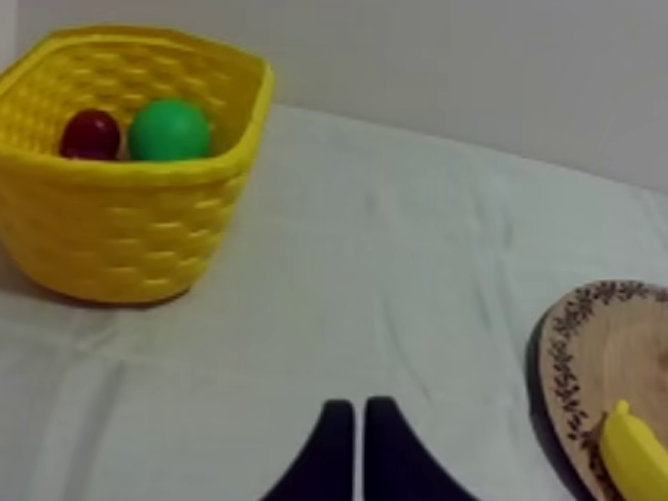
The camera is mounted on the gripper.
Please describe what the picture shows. A yellow woven-look basket containing a dark red object and a round green object stands on a white cloth, with a banana-like yellow object on a round, wood-look board to the right and dark gripper fingers at the bottom edge.
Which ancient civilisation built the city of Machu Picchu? Machu Picchu was built by the Inca civilisation.
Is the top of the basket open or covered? Open
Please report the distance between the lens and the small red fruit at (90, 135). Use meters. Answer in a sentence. Its depth is about 0.455 m.
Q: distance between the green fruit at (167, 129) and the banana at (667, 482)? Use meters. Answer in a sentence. It comes to 0.415 m.
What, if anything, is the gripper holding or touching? Nothing
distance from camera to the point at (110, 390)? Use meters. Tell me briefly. 0.333 m or so.
